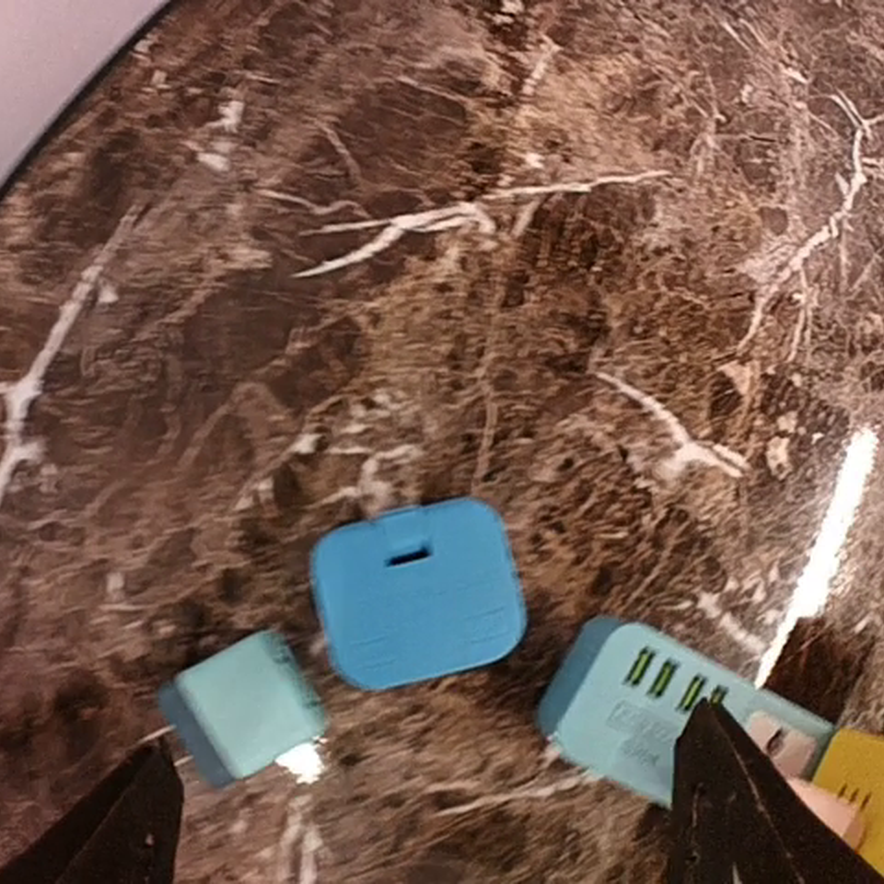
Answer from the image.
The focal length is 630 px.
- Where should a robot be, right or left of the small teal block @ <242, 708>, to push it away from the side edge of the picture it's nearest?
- left
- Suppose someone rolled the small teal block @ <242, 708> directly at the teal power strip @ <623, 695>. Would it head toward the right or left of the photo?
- right
